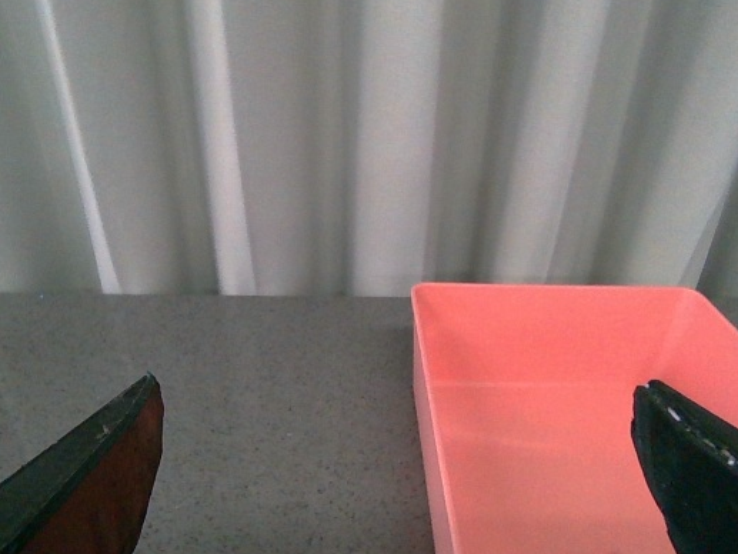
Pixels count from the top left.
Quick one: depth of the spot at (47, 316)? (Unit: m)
Roughly 0.628 meters.
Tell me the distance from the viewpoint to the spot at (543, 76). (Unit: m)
Roughly 0.556 meters.
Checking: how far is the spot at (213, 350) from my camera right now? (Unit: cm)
Roughly 58.5 centimeters.
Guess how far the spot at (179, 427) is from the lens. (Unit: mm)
Roughly 482 millimeters.
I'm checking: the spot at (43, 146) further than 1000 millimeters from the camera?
No.
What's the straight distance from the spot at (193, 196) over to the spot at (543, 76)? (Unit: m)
Roughly 0.399 meters.
